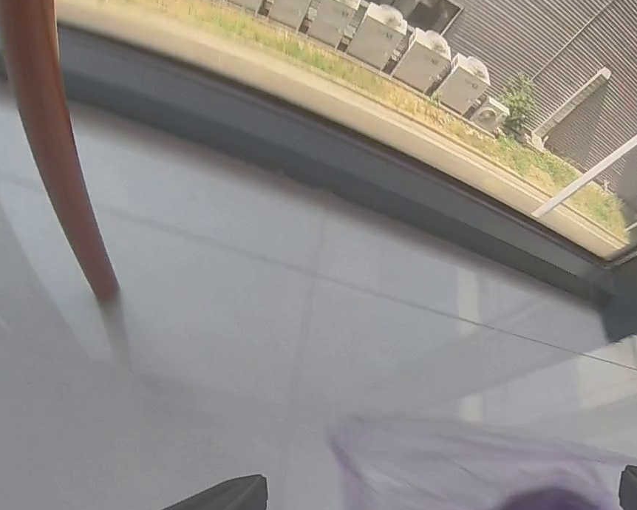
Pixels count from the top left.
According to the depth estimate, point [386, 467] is 400 mm from the camera.
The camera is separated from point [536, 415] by 497 mm.
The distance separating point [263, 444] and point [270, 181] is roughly 338 mm.
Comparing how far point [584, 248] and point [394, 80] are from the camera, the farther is point [584, 248].
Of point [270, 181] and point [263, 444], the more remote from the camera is point [270, 181].
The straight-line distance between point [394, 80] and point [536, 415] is 549 mm.
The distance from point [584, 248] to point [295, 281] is 618 mm.
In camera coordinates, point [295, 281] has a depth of 484 mm.
